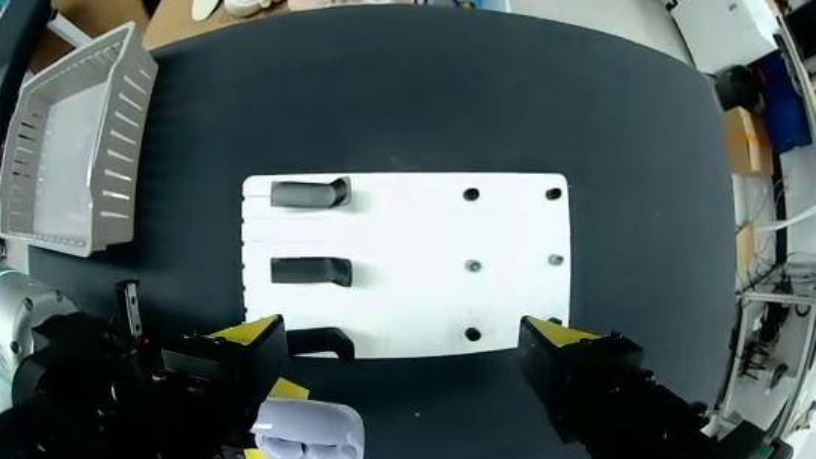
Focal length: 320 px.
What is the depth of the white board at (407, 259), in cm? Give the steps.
Physical size ≈ 15.8 cm
Endpoints: (407, 174), (407, 357)
Size in the image = 357 - 174 = 183 px
Depth = focal length * physical size / size in the image = 320 * 15.8 / 183 = 27.6 cm
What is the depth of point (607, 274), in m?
0.276
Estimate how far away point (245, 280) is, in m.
0.252
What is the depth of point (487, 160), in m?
0.281
